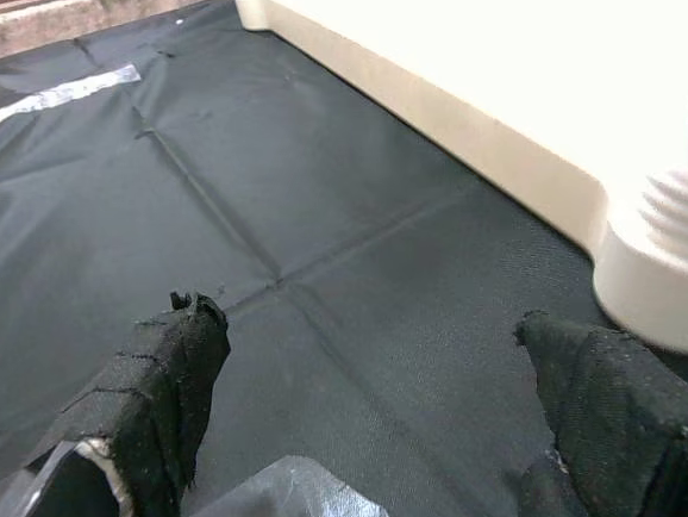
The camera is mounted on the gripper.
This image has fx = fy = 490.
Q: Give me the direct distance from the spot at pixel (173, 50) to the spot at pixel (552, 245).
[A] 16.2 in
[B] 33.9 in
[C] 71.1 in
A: [A]
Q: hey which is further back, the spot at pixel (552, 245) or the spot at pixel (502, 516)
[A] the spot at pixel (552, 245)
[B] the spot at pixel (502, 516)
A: [A]
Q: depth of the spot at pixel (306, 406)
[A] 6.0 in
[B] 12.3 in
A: [A]
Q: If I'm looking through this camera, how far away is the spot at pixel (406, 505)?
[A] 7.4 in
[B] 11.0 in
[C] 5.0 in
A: [C]
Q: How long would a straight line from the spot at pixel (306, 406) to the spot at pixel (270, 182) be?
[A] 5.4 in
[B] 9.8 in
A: [A]
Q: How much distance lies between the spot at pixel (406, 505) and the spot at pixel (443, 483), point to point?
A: 0.5 in
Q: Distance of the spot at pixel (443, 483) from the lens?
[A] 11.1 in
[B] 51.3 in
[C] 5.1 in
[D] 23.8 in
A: [C]
